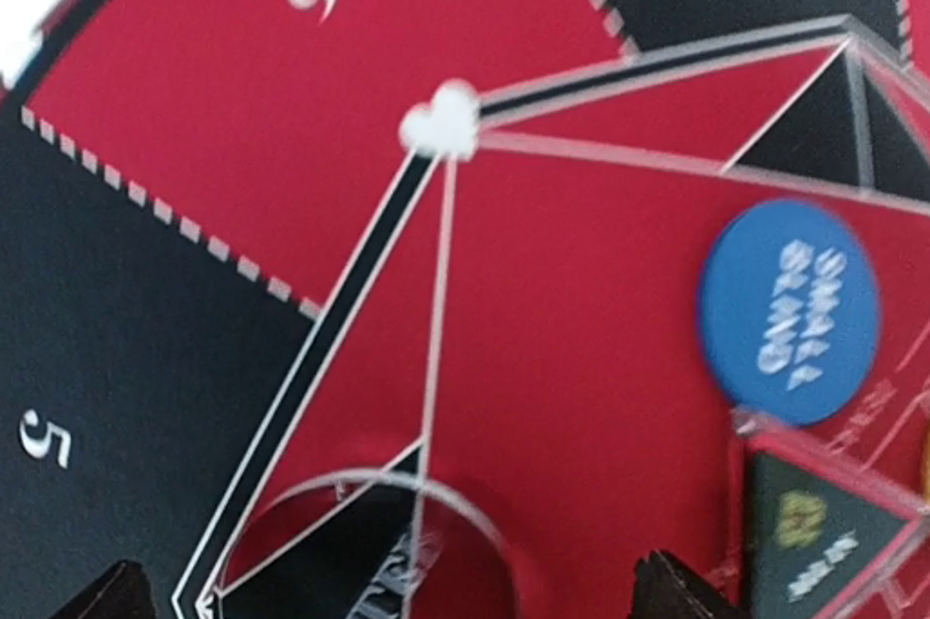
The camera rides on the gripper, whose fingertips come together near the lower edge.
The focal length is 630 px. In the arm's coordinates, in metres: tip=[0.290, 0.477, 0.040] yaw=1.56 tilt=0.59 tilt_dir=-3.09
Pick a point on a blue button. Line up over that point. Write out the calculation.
Blue button: at (791, 304)
Where the gripper would land: (398, 563)
Gap right in the picture ≈ 0.084 m
Gap up in the picture ≈ 0.049 m
Picture right, in the arm's axes = (cos(yaw), sin(yaw)) = (cos(1.56), sin(1.56)) = (0.011, 1.000)
Picture up, in the arm's axes = (-sin(yaw), cos(yaw)) = (-1.000, 0.011)
Move = gap right × picture right + gap up × picture up = 0.084 × (0.011, 1.000) + 0.049 × (-1.000, 0.011) = (-0.048, 0.085) m
New position = tip + move = (0.290, 0.477) + (-0.048, 0.085) = (0.242, 0.562) m
Distance to move = √((-0.048)² + 0.085²) = 0.098 m
Already lined up (within 0.02 m)? 0.098 ≥ 0.02, so no
